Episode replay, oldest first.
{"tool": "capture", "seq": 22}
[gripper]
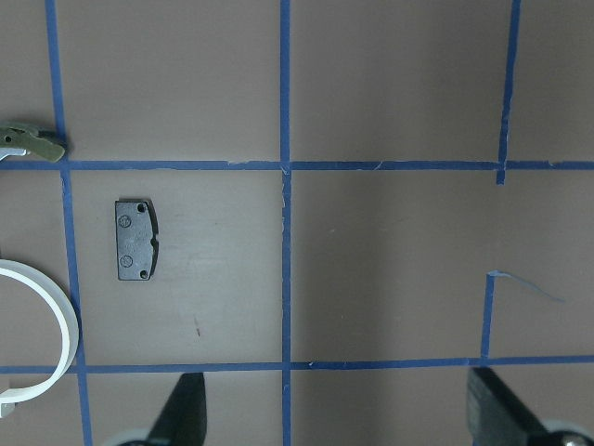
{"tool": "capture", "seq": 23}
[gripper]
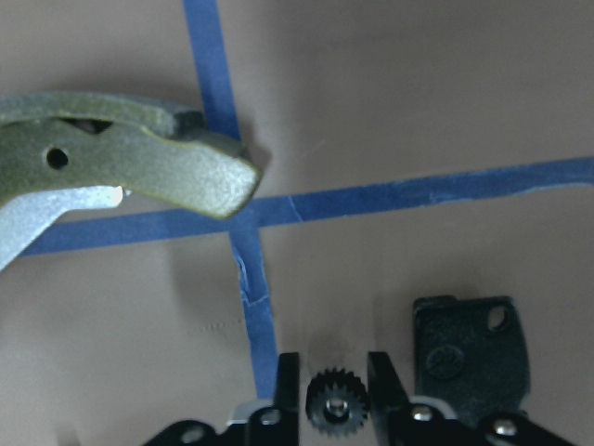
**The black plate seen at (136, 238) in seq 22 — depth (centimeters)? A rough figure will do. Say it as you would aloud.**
forty-seven centimetres

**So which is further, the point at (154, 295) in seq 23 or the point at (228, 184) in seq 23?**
the point at (154, 295) in seq 23

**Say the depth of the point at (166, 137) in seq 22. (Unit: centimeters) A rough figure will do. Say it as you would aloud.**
forty-seven centimetres

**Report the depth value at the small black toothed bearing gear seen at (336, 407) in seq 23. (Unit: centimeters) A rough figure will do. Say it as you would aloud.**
fifteen centimetres

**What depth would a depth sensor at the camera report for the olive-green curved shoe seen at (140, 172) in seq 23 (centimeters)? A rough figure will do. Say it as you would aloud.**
twelve centimetres

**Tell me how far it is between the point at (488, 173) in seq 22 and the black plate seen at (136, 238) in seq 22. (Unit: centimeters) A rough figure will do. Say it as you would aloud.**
forty centimetres

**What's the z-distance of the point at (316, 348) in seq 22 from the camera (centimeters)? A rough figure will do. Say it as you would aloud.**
fifty-one centimetres

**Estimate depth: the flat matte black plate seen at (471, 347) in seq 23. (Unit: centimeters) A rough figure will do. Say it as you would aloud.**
fifteen centimetres

